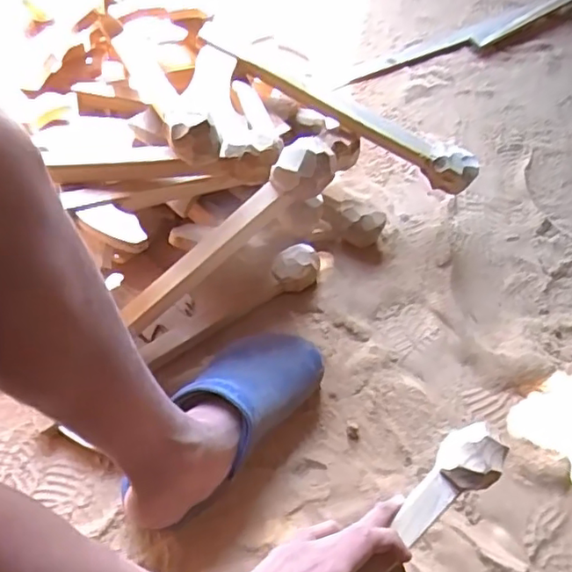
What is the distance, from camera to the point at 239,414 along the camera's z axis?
593mm

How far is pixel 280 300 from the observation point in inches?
29.23

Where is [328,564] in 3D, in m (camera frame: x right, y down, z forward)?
(0.030, 0.197, 0.415)

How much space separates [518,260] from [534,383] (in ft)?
0.575

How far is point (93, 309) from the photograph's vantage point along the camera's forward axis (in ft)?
1.290

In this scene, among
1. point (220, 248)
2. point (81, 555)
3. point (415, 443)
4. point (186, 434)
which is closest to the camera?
point (81, 555)

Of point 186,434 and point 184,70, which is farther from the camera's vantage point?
point 184,70

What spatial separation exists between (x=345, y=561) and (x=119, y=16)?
690 millimetres

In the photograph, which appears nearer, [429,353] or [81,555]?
[81,555]

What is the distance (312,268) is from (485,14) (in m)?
0.579

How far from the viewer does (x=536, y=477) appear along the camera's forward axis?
66.3 centimetres

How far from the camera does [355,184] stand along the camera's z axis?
840 millimetres

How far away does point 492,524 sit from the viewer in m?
0.643

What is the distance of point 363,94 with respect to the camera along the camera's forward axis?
904 mm

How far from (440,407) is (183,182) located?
40.4 centimetres

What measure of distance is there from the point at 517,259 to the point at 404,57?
381 millimetres

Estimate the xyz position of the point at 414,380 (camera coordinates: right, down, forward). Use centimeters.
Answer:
(15.7, 11.5, 71.7)

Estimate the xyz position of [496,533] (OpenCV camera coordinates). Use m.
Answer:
(0.231, 0.272, 0.641)

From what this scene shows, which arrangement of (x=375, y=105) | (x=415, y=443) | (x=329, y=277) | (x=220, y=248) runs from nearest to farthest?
(x=220, y=248), (x=415, y=443), (x=329, y=277), (x=375, y=105)

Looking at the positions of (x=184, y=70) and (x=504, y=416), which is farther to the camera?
(x=184, y=70)

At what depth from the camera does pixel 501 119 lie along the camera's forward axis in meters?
0.874

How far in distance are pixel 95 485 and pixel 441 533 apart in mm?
381

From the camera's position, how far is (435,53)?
0.937 metres
